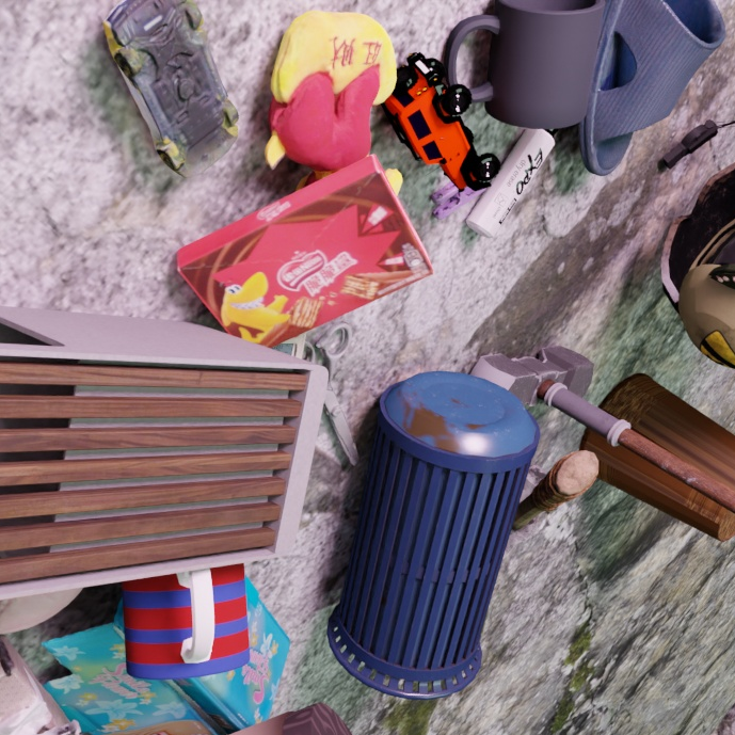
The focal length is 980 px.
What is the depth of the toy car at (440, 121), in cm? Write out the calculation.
Edges: (397, 74), (498, 172)
True size ≈ 9.3 cm
Apparent size = √((498 - 397)² + (172 - 74)²) = 141 px
Distance from the camera = focal length · true size / apparent size = 980 · 9.3 / 141 = 64.6 cm
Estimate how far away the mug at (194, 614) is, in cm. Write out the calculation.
Edges: (123, 621), (248, 622)
True size ≈ 7.4 cm
Apparent size = √((248 - 123)² + (622 - 621)²) = 125 px
Distance from the camera = focal length · true size / apparent size = 980 · 7.4 / 125 = 58.0 cm
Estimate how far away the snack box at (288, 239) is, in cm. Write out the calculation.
Edges: (207, 310), (405, 211)
True size ≈ 13.4 cm
Apparent size = √((405 - 207)² + (310 - 211)²) = 221 px
Distance from the camera = focal length · true size / apparent size = 980 · 13.4 / 221 = 59.4 cm
